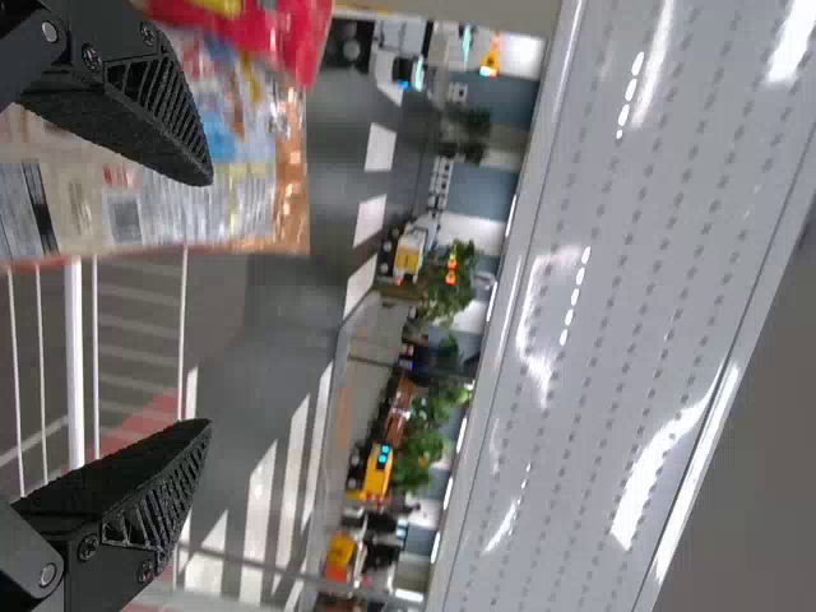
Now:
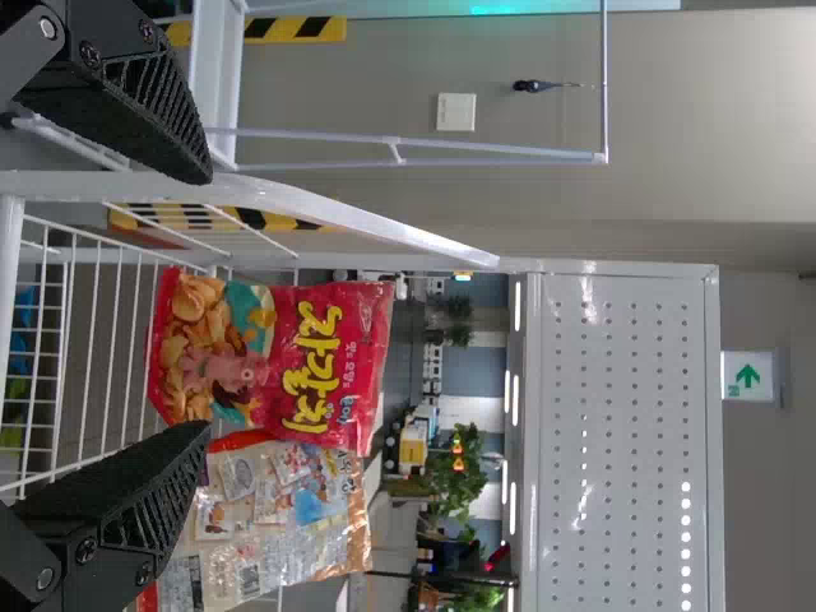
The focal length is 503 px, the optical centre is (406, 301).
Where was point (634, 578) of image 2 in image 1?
[648, 301]
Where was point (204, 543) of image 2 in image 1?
[46, 150]
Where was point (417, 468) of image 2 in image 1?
[410, 275]
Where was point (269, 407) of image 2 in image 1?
out of view
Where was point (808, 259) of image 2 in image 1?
out of view
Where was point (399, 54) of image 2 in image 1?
out of view
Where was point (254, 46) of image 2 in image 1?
out of view
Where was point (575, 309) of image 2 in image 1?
out of view
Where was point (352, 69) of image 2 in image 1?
out of view
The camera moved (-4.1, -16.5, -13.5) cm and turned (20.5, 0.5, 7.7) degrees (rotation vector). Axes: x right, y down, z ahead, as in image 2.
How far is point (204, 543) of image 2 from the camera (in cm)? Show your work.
In image 1: (46, 150)
Lens distortion: small
With the camera's turn undone = (46, 150) rotated by (-20.5, -0.5, -7.7) degrees = (43, 382)
Parallax in x = 43 - 204 = -161 px
Pixels from centre = 43 - 406 = -363 px
Depth = (focal length × move right - pixels from centre × move ahead) / parallax = (503 × (-4.1) - (-363) × (-13.5)) / (-161) = (-2062.3 - 4900.5) / (-161) = -6962.8 / (-161) = 43.2 cm
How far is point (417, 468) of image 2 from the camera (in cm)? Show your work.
In image 1: (410, 275)
Lens distortion: small
With the camera's turn undone = (410, 275) rotated by (-20.5, -0.5, -7.7) degrees = (415, 459)
Parallax in y = 459 - 468 = -9 px, too small to triangulate
Depth by eye ≈ 805.0 cm
